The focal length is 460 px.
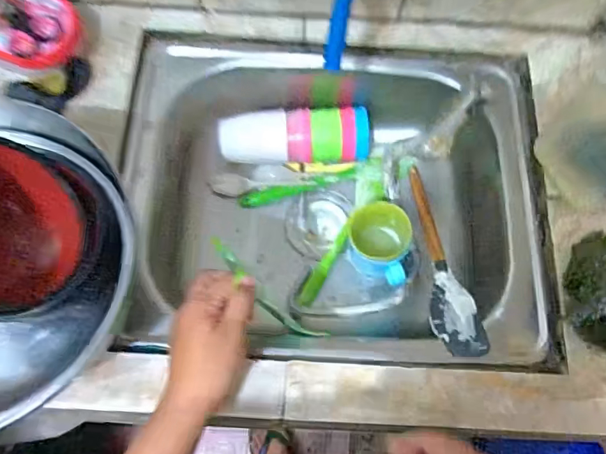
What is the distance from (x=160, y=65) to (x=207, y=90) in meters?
0.065

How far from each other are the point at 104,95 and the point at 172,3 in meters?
0.147

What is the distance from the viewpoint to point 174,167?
2.063ft

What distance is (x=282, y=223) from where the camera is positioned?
0.689 m

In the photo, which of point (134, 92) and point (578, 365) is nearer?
point (578, 365)

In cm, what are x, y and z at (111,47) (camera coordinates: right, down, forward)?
(-23.5, -22.1, 56.5)

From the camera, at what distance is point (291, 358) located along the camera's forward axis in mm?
469

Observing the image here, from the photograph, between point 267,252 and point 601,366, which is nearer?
point 601,366

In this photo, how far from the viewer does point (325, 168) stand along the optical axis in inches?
27.31

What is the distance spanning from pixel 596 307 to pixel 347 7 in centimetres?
36.7

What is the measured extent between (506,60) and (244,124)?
1.178ft

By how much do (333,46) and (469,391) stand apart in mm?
362

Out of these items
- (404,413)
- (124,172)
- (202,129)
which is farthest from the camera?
(202,129)

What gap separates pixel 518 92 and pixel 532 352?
1.052 feet

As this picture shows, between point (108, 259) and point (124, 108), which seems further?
point (124, 108)

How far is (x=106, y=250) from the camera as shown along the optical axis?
45.9cm

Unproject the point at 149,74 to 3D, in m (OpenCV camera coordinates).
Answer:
(-0.193, -0.192, 0.579)

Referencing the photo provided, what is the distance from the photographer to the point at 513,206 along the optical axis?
0.551 m

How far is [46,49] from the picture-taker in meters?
0.519

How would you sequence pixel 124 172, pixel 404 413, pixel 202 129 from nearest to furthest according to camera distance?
pixel 404 413
pixel 124 172
pixel 202 129

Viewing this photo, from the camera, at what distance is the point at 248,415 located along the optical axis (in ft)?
1.476

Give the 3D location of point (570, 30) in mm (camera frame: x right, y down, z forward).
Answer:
(343, -252, 588)

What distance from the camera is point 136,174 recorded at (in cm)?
55.5
